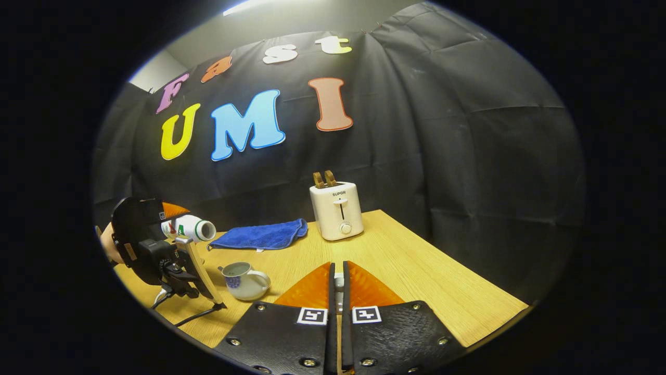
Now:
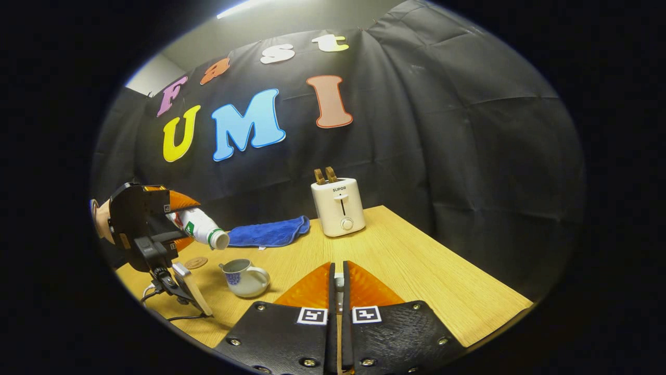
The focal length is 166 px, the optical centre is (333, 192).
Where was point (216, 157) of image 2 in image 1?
[214, 157]
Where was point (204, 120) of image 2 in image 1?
[203, 119]
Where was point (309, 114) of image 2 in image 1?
[310, 117]
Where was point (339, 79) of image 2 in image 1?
[341, 82]
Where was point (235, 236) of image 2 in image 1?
[232, 238]
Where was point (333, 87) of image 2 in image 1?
[334, 90]
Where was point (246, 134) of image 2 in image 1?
[246, 135]
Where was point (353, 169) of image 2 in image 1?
[351, 172]
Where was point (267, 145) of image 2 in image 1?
[266, 146]
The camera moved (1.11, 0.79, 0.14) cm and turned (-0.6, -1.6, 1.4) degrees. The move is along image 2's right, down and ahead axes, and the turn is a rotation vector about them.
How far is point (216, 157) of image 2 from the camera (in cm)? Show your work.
Same point in image 1: (214, 157)
Lens distortion: too large to triangulate
Depth ≈ 60.6 cm
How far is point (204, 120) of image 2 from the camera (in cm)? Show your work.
Same point in image 1: (203, 119)
Lens distortion: too large to triangulate
Depth ≈ 56.8 cm
